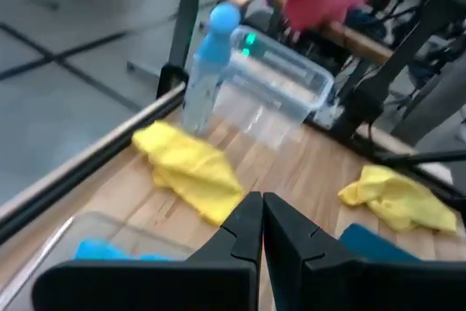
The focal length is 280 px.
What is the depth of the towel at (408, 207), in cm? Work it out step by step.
Actual size ≈ 25.3 cm
Opposite edges: (358, 180), (454, 232)
Size in pixels = √((454 − 358)² + (232 − 180)²) = 109 px
Depth = focal length × actual size ÷ size in pixels = 280 × 25.3 ÷ 109 = 65.0 cm
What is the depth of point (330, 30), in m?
1.55
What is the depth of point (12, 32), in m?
1.95
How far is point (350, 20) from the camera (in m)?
1.63
